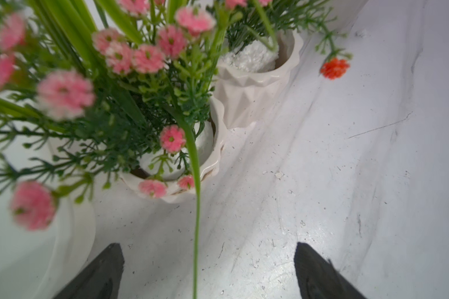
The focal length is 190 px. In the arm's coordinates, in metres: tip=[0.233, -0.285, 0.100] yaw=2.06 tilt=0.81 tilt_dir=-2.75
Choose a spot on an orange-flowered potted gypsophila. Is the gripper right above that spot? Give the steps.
Orange-flowered potted gypsophila: at (251, 80)
Going straight down, the gripper lands at: (195, 234)
Gap right in the picture ~ 0.035 m
Gap up in the picture ~ 0.102 m
Picture right, in the arm's axes = (cos(yaw), sin(yaw)) = (cos(2.06), sin(2.06)) = (-0.470, 0.883)
Picture up, in the arm's axes = (-sin(yaw), cos(yaw)) = (-0.883, -0.470)
Move = gap right * picture right + gap up * picture up = 0.035 * (-0.470, 0.883) + 0.102 * (-0.883, -0.470) = (-0.107, -0.017) m
Target = tip + move = (0.233, -0.285) + (-0.107, -0.017) = (0.126, -0.302) m
Distance to move = sqrt((-0.107)**2 + (-0.017)**2) = 0.108 m
Lined up (within 0.02 m)? 0.108 >= 0.02, so no
